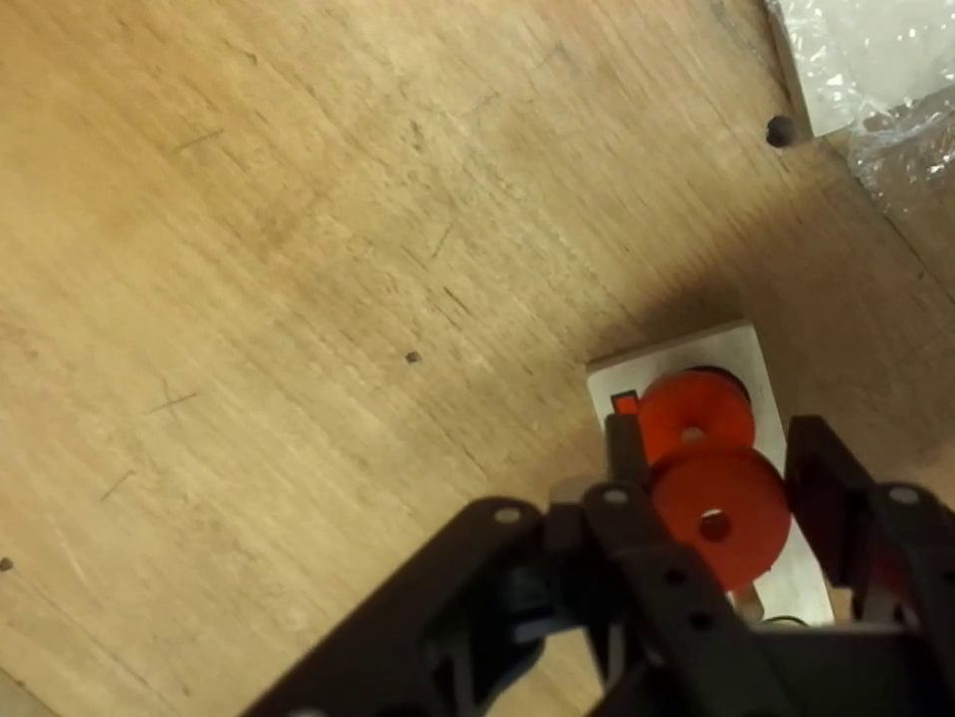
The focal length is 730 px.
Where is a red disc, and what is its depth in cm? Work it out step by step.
Pixel: (716, 484)
Edges: (674, 452), (777, 557)
Span in the image = sqrt((777 - 674)^2 + (557 - 452)^2) = 147 px
True span: about 3.2 cm
Distance from the camera = focal length * true span / span in the image = 730 * 3.2 / 147 = 15.9 cm
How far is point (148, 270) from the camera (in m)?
0.23
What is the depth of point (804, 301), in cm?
22.7
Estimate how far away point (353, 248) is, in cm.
22.8
